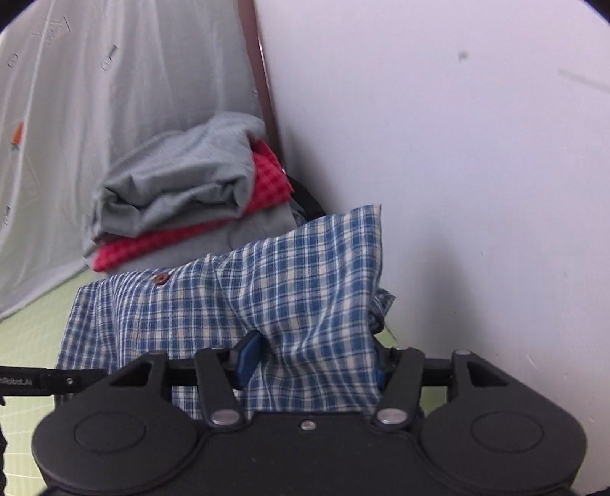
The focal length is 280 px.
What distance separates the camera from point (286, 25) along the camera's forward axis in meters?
0.286

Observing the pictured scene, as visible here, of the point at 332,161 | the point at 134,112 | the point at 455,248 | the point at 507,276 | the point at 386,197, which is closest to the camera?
the point at 507,276

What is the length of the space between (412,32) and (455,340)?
22.5 centimetres

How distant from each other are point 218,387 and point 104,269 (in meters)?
0.312

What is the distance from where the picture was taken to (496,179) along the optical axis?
119mm

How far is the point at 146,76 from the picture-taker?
364mm

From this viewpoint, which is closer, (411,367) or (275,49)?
(411,367)

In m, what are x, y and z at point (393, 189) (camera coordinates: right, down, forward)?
(0.068, -0.063, 0.224)

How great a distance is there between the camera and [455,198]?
0.515 ft

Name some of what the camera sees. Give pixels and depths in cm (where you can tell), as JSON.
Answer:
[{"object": "grey printed cloth", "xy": [76, 95]}, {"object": "white wall", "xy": [456, 152], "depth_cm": 14.0}, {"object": "shirt", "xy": [289, 290]}]

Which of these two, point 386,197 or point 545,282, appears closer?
point 545,282

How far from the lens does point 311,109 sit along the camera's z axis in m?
0.334

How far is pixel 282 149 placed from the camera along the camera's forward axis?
0.533m

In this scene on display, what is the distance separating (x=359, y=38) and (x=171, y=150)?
0.291 metres

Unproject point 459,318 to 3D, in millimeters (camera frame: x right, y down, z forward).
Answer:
(111, 40, 191)

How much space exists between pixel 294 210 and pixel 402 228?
0.152m

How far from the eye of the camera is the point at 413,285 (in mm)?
248

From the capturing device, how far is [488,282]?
0.150 metres
